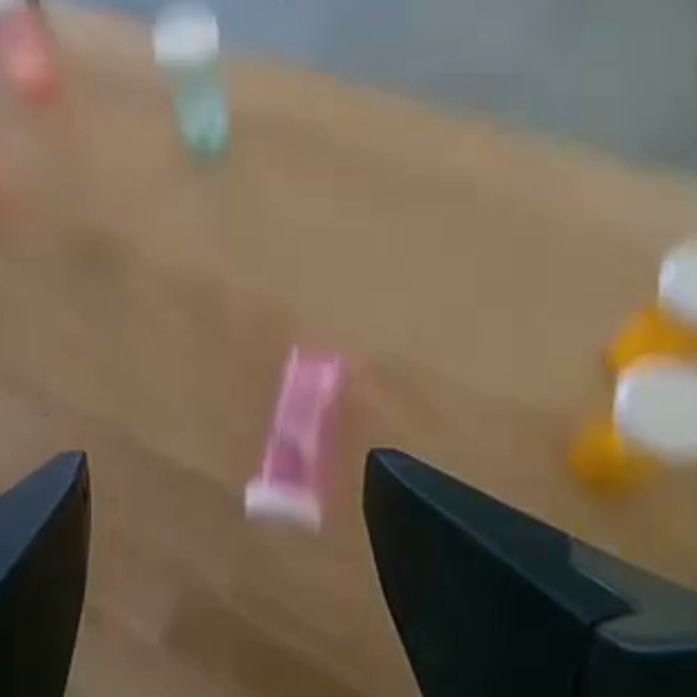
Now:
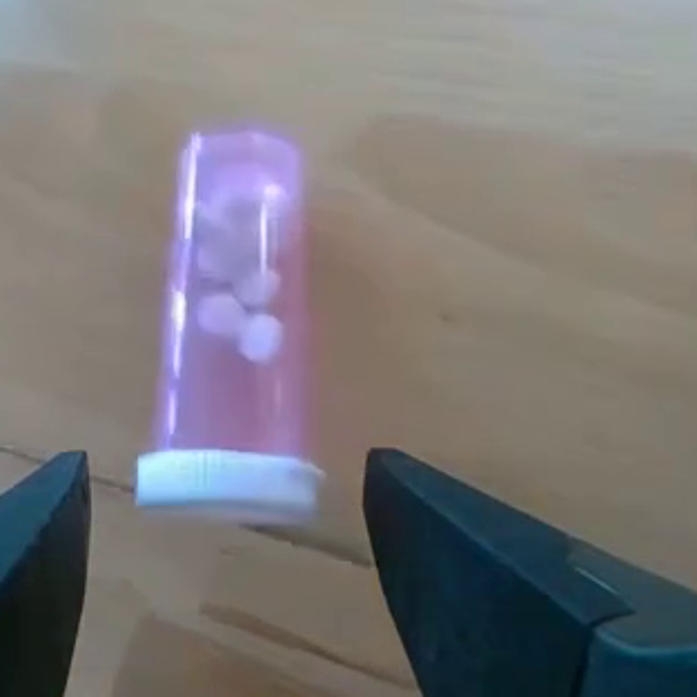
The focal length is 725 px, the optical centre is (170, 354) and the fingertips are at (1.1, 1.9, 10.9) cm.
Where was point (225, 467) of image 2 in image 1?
[286, 499]
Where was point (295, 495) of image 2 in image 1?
[314, 519]
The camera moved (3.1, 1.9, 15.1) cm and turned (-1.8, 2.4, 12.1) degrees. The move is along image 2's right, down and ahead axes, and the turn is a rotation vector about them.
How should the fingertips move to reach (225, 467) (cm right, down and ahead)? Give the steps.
Match in image 1: (286, 499)
Lens distortion: too large to triangulate
Depth by eye ≈ 10.1 cm
Right of the camera = (x - centre x) · depth / focal length = (225 - 170) · 10.1 / 725 = 0.8 cm
Down from the camera = (y - centre y) · depth / focal length = (467 - 354) · 10.1 / 725 = 1.6 cm
Offset = (right, down, depth) - fingertips = (0.8, 1.6, 10.1) - (1.1, 1.9, 10.9) = (-0.3, -0.3, -0.8) cm
Between the fingers? yes
